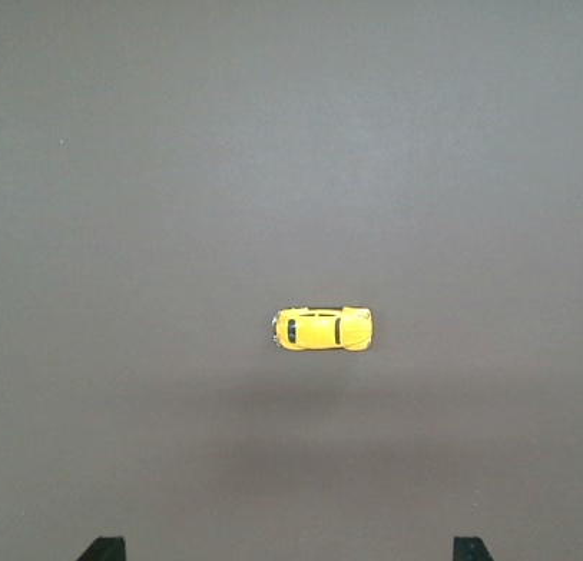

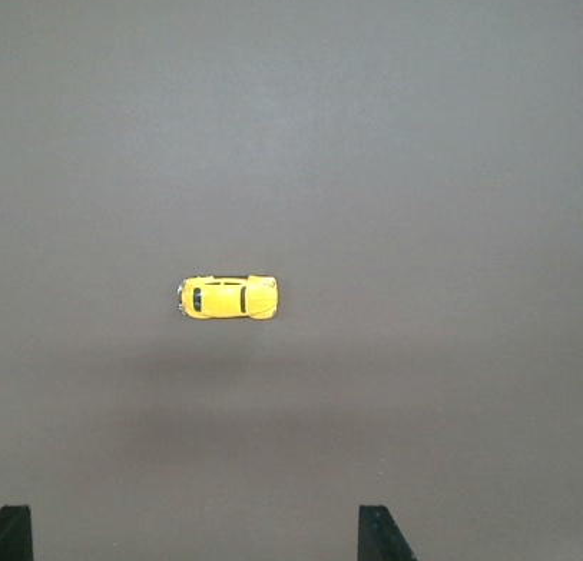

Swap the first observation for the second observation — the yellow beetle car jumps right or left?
Left.
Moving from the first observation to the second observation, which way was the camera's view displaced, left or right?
Right.
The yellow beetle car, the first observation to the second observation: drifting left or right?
Left.
